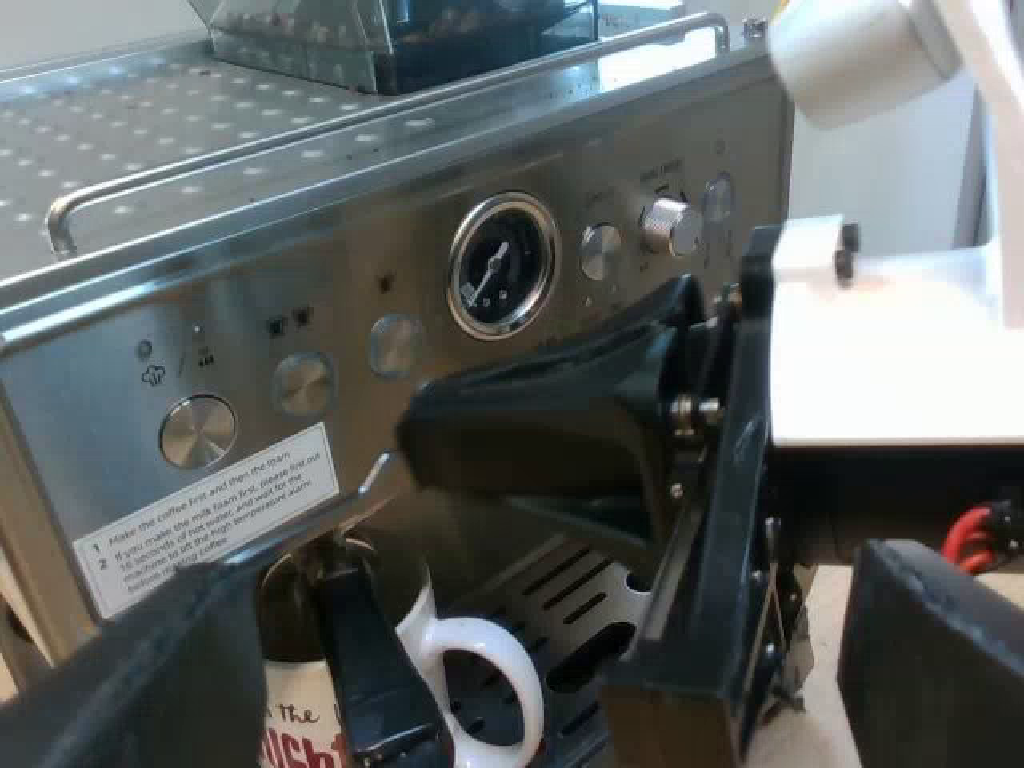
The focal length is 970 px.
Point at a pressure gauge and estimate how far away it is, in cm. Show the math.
Position in the image: (503, 263)
Edges: (497, 337), (508, 192)
Apparent size = sqrt((508 - 497)**2 + (337 - 192)**2) = 145 px
Real size ~ 4.5 cm
Depth = focal length * real size / apparent size = 970 * 4.5 / 145 = 30.1 cm
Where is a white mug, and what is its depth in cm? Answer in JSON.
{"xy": [304, 735], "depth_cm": 35.5}
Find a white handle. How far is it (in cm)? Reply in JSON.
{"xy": [474, 636], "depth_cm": 36.4}
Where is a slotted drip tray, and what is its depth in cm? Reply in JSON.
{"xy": [570, 607], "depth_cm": 48.9}
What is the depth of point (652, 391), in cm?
18.7
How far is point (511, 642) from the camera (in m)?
0.365
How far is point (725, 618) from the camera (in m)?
0.145
